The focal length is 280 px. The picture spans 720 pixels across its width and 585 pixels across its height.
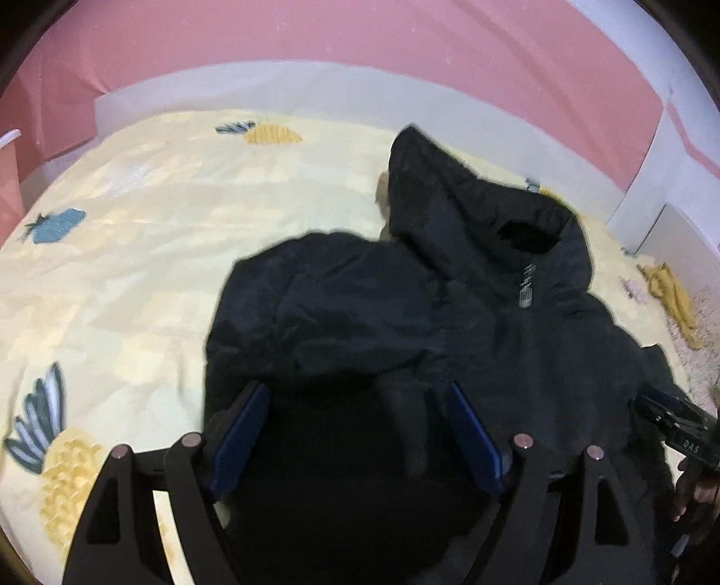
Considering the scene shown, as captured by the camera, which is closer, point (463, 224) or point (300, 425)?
point (300, 425)

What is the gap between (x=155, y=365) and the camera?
15.1 cm

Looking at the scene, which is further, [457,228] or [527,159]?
[527,159]

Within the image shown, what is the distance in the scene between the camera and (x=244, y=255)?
0.795 ft

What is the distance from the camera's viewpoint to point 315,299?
0.435 feet

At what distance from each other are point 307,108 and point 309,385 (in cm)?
61.0

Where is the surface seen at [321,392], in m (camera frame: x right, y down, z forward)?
(-0.016, 0.037, 0.117)

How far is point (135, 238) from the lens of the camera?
220 millimetres

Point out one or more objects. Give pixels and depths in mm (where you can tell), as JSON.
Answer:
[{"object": "pineapple-print bedsheet", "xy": [135, 216], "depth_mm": 241}, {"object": "mustard cloth", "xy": [671, 297]}]

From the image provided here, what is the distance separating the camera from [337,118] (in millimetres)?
514

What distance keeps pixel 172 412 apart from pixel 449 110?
700mm

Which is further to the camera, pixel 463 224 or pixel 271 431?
pixel 463 224

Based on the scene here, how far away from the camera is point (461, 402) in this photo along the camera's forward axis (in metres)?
0.09

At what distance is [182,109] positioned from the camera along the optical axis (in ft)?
1.44

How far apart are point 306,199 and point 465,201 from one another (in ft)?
0.62

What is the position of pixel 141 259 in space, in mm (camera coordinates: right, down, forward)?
(-209, -45, 205)

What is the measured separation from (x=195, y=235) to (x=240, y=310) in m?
0.17

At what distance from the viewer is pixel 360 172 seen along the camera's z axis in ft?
1.31
